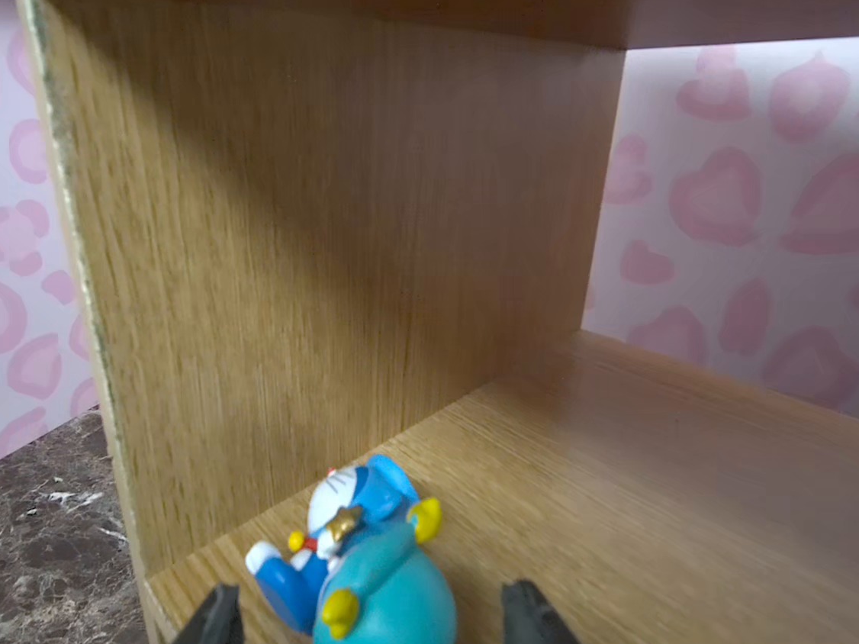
(1) Tell me the sideways offset of the teal-and-blue toy at 384,638 relative to the end effector. In centimetres, please. Leave out the unit. Use signs: + is right.
Solution: 0.2
(2) Compute the depth of the teal-and-blue toy at 384,638 in camera coordinates. In centimetres, please. Leave out the unit.
Solution: 9.8
